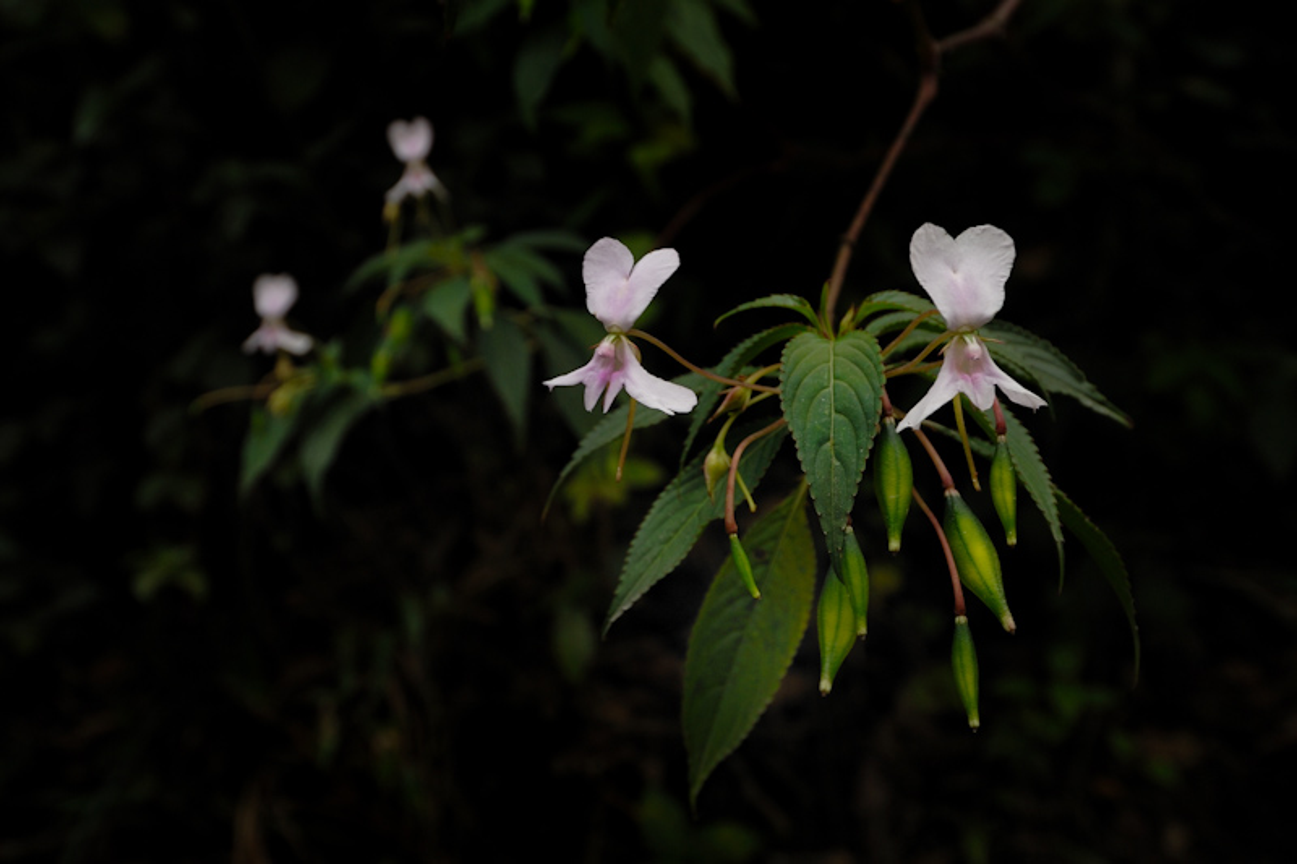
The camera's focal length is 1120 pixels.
- Estimate how far from the lens the green leaf at <748, 639> is. Measure in mm.
- 180 mm.
- Tell me the width of the green seed pod at <976, 556> in the real world. Measure in mm.
- 6 mm.
- Give the true size of the green seed pod at <976, 556> along its longest axis. Measure in mm.
- 21 mm.
- What is the real-world size of the green leaf at <748, 639> at its longest in mm?
- 53 mm.
- Measure how far the curved stem at <697, 368> and the green leaf at <748, 639> are from each other. Measure in mm.
- 46 mm.
